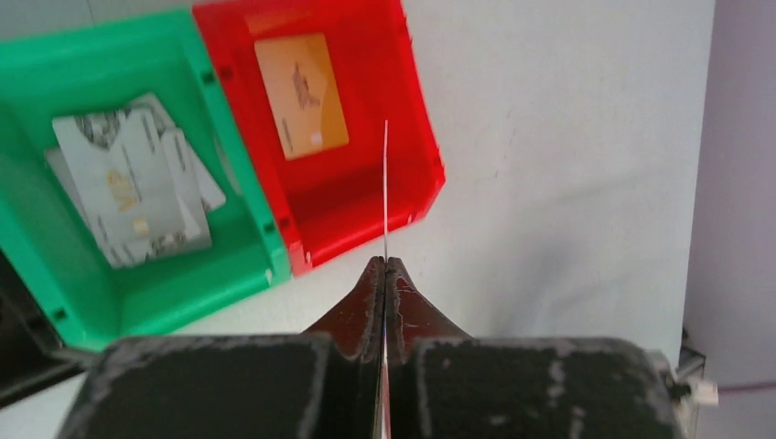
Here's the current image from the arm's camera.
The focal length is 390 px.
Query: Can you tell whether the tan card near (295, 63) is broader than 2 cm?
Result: Yes
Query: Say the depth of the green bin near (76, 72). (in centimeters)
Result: 21.8 cm
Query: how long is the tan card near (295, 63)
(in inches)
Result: 3.4 in
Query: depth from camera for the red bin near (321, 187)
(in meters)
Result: 0.321 m
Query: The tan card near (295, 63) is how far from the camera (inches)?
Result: 11.5 in
